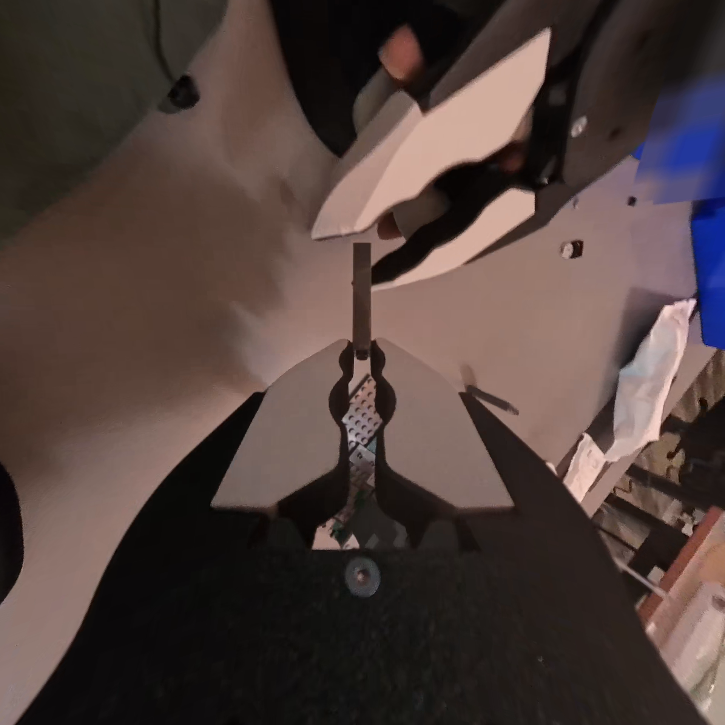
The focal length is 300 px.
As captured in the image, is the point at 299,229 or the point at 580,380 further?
the point at 580,380

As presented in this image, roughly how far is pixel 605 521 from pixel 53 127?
10.936 feet

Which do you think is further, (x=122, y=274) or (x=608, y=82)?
(x=122, y=274)

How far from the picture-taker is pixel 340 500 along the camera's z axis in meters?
0.08

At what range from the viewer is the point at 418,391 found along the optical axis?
0.10 metres

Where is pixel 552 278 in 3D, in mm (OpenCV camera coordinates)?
(194, -86, 312)

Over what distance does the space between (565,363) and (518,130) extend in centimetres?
30.7

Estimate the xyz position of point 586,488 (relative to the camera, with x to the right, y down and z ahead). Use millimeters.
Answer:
(342, 193, 464)

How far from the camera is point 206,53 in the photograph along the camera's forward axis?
0.15 meters

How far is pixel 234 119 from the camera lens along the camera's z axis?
0.16 m

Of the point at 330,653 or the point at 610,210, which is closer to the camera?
the point at 330,653

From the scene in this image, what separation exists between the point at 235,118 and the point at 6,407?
0.625ft

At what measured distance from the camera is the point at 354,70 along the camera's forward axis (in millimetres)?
166

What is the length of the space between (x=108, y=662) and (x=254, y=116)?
0.22m

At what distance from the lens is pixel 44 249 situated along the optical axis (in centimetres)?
14.5

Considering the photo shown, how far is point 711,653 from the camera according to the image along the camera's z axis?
0.840 feet

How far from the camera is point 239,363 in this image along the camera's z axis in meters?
0.20
